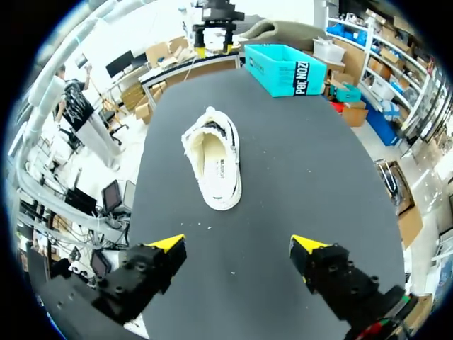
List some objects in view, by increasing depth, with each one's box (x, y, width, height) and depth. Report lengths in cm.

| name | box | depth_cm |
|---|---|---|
| white shoe | [182, 107, 59, 103] | 31.2 |
| blue plastic bin | [245, 45, 81, 52] | 36.3 |

